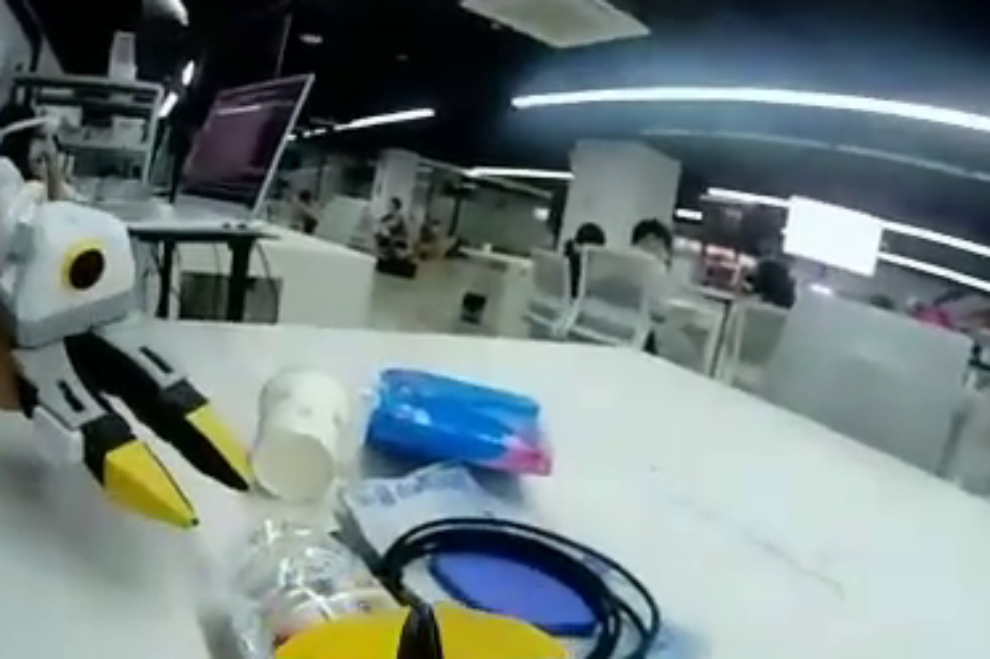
breadth of the white paper cup: 5 centimetres
the white paper cup overall length: 9 centimetres
viewer distance to the white paper cup: 34 centimetres
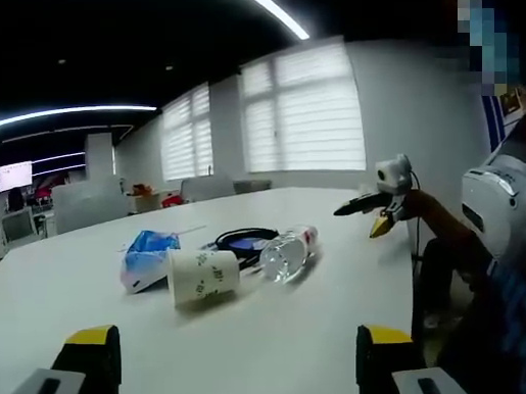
breadth of the paper cup: 6 centimetres
viewer distance to the paper cup: 24 centimetres
